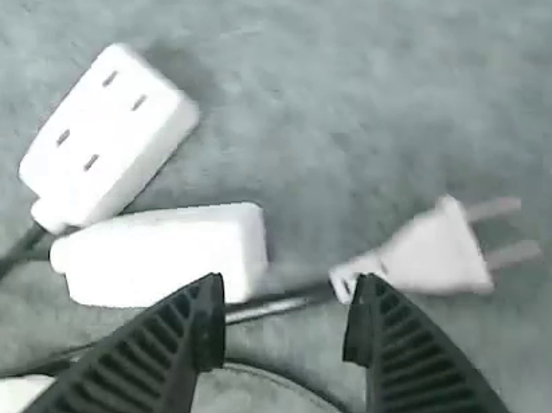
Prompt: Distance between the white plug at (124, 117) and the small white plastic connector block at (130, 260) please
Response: 1.7 inches

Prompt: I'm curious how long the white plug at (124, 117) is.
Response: 2.3 inches

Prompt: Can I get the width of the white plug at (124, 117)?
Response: 1.3 inches

